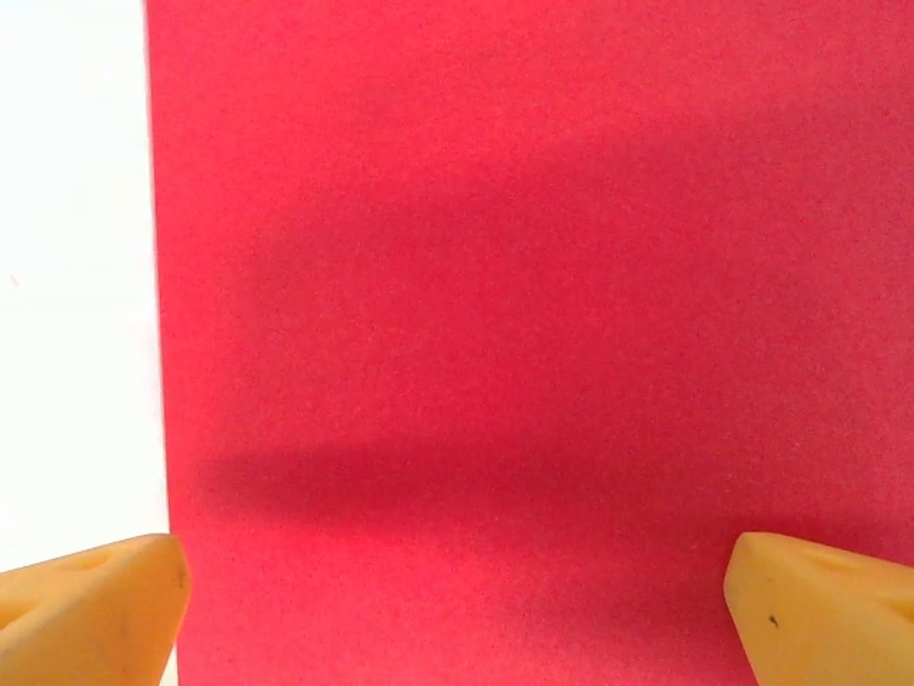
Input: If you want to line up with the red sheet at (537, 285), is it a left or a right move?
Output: Right
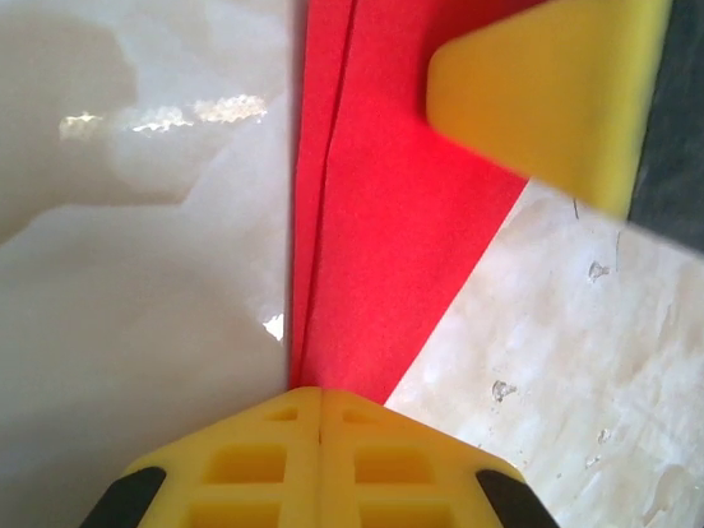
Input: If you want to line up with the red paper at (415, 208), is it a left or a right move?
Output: Right
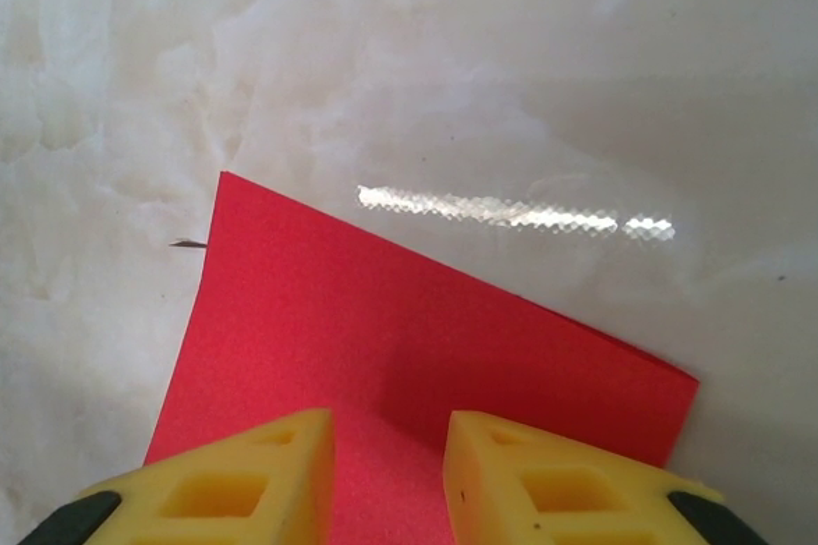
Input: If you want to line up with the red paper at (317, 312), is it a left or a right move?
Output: Left
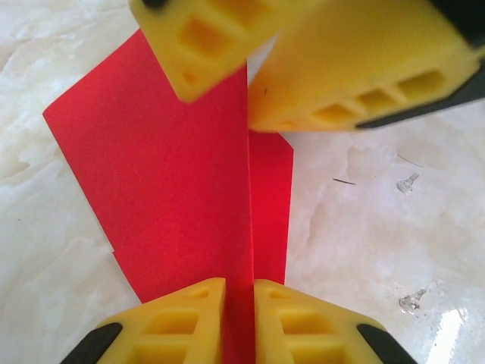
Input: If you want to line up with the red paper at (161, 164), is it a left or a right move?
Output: Left
